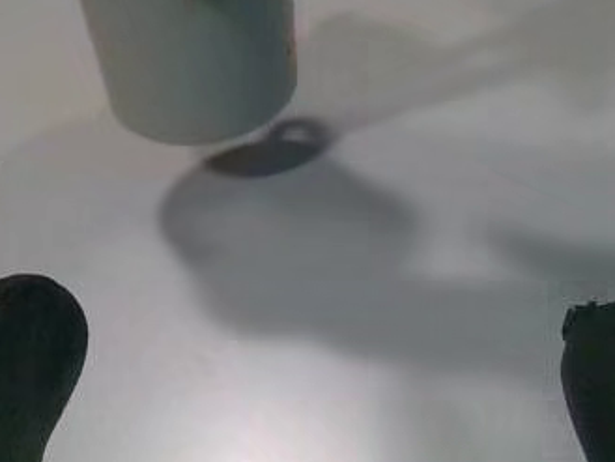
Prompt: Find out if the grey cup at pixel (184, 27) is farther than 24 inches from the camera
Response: No

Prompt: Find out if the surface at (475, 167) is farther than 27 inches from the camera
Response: No

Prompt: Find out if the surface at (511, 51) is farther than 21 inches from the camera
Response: No

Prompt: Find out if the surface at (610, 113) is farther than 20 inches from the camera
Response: No

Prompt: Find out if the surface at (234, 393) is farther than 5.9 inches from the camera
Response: Yes

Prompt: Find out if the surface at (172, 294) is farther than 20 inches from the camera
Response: No

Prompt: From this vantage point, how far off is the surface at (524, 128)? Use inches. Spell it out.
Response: Thirteen inches

